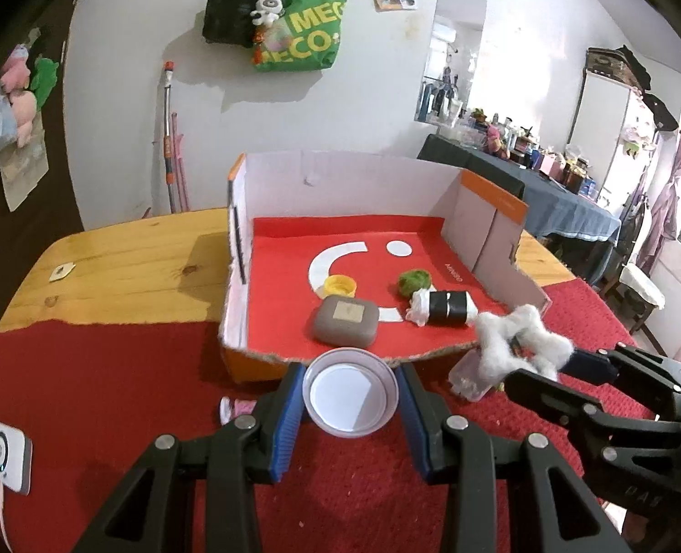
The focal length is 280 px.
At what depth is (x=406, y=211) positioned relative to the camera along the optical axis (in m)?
0.36

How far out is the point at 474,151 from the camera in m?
1.06

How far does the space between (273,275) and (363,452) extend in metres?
0.19

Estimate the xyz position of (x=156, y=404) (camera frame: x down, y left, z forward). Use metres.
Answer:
(0.090, 0.137, 0.156)

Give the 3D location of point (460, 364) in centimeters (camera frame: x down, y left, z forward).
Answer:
(6.7, -9.3, 19.5)

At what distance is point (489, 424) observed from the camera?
0.552 feet

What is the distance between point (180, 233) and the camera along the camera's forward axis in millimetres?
349

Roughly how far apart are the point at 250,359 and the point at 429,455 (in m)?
0.12

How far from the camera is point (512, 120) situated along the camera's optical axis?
1203 mm

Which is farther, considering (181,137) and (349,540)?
(181,137)

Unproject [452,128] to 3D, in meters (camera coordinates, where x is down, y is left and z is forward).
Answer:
(-0.752, -0.546, 1.177)

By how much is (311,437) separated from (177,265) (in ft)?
0.82

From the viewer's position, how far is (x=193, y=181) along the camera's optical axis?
1.13 m

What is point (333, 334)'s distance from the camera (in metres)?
0.20

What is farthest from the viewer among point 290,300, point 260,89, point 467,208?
point 260,89

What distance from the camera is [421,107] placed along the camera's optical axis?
3.862 feet

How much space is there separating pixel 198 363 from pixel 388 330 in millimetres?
159

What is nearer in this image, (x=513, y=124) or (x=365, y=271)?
(x=365, y=271)

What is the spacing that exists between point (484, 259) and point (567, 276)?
240 millimetres

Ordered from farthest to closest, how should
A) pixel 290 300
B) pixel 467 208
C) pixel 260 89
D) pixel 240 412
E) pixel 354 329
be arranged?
pixel 260 89 → pixel 467 208 → pixel 290 300 → pixel 354 329 → pixel 240 412

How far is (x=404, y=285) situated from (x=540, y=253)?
1.187ft

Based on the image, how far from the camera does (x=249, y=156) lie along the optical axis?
0.904 feet

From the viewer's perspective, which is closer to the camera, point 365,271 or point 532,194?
point 365,271
